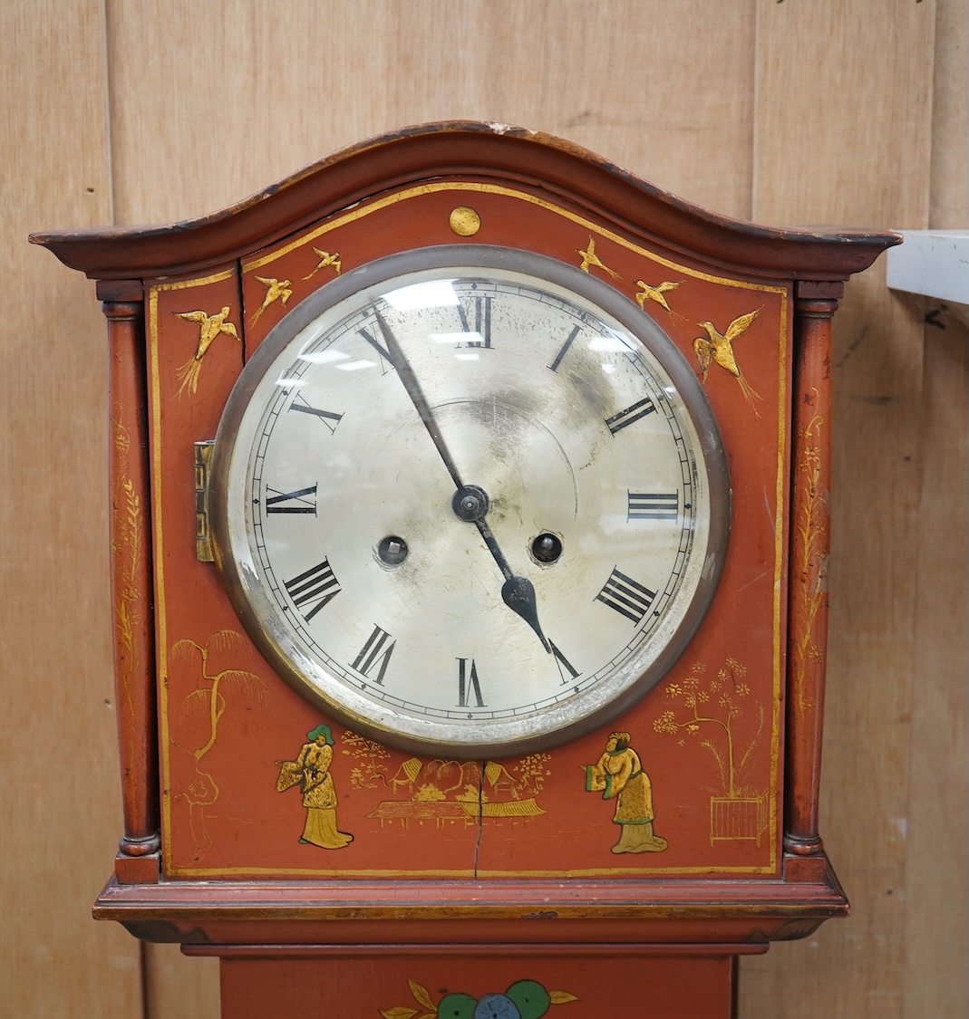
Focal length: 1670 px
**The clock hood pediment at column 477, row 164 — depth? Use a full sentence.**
Relative to the camera, the clock hood pediment at column 477, row 164 sits at a depth of 0.655 m.

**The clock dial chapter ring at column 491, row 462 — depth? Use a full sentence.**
Relative to the camera, the clock dial chapter ring at column 491, row 462 sits at a depth of 0.663 m.

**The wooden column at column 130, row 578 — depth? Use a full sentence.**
Relative to the camera, the wooden column at column 130, row 578 sits at a depth of 0.671 m.

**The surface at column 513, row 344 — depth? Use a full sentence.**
Relative to the camera, the surface at column 513, row 344 sits at a depth of 0.662 m.

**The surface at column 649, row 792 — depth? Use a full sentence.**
Relative to the camera, the surface at column 649, row 792 sits at a depth of 0.685 m.

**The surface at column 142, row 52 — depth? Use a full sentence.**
Relative to the camera, the surface at column 142, row 52 sits at a depth of 0.766 m.

